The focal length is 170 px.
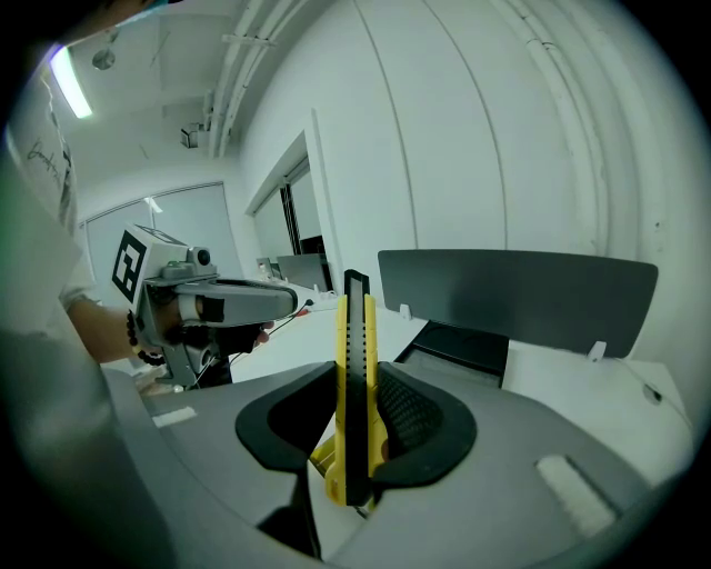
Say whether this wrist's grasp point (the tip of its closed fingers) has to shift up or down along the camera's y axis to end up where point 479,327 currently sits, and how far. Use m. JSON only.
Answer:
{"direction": "down", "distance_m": 0.081}

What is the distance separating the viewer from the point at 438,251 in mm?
432

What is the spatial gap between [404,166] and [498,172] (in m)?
0.312

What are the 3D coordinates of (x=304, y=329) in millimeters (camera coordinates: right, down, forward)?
(-212, 198, 650)

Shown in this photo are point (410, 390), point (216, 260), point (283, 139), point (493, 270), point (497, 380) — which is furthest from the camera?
point (216, 260)

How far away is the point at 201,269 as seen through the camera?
15.1 cm

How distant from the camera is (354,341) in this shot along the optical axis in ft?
0.384

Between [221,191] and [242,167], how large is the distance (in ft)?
1.697

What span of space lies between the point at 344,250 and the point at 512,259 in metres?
0.744

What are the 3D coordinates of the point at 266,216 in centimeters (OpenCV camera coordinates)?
(-119.9, -85.1, 197.1)

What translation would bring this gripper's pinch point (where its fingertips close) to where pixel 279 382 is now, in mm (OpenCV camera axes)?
(-31, -3, -36)

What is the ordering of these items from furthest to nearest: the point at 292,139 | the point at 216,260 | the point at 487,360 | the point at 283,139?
the point at 216,260 → the point at 283,139 → the point at 292,139 → the point at 487,360

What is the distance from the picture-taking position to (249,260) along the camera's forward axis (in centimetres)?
246.3

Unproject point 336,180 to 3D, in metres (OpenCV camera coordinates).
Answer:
(-0.108, -0.512, 0.780)

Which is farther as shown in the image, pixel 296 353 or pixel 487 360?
pixel 296 353

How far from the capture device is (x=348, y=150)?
2.181ft

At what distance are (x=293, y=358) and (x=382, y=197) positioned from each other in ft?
2.216

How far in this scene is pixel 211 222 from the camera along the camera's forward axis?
2029 mm

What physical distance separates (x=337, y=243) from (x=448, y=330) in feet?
2.378

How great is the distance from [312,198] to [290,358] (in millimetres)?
1206

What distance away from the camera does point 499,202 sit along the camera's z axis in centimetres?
36.8

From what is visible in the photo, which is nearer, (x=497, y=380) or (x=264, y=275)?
(x=497, y=380)

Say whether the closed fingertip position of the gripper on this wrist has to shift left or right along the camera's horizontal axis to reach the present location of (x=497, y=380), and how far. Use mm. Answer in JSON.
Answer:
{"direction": "right", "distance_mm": 259}

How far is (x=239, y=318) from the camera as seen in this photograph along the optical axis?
0.404ft

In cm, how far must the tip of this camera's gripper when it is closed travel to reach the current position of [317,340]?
50.5

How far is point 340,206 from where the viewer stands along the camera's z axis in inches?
32.14

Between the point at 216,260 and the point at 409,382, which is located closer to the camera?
the point at 409,382
